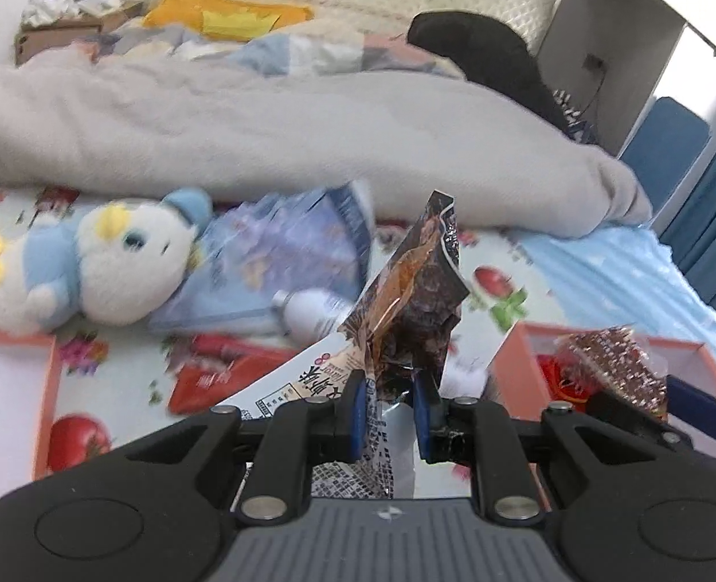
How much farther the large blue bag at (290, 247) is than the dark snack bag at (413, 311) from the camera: 293 mm.
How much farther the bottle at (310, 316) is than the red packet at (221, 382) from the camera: 55 mm.
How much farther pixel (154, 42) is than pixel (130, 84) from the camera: 285 mm.
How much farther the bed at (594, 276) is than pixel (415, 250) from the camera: 524 mm.
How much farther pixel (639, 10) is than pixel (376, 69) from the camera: 504 mm.
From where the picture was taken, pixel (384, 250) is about 601 mm away.
